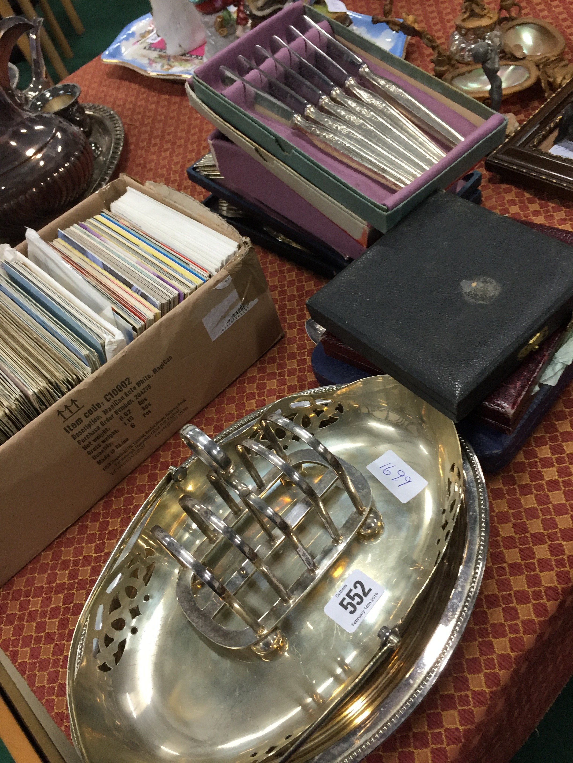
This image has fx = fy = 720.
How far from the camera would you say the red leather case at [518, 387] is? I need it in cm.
It's roughly 51.6 centimetres from the lens.
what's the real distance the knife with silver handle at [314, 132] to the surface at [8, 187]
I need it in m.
Estimated: 0.295 metres.
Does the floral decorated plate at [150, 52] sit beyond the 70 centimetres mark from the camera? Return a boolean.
True
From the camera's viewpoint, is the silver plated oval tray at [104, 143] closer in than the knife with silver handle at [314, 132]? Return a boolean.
False
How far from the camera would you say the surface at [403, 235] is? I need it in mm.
Close to 569 millimetres.
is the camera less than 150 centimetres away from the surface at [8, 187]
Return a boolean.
True
